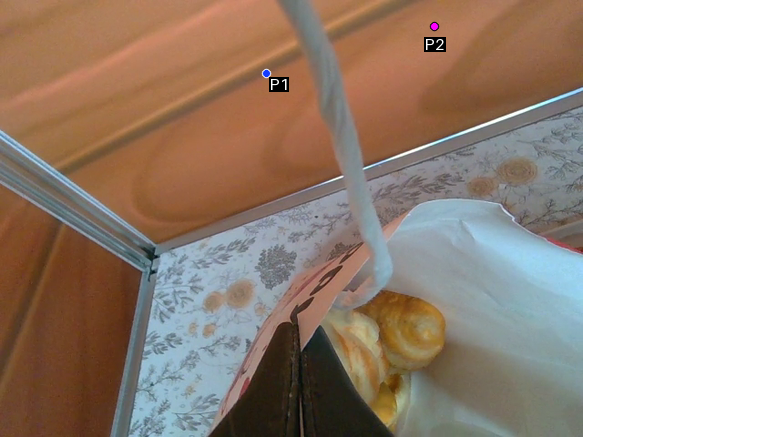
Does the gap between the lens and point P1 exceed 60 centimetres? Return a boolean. False
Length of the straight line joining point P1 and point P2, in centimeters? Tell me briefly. Close to 18.8 centimetres.
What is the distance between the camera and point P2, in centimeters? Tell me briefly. Depth: 37.6 centimetres.
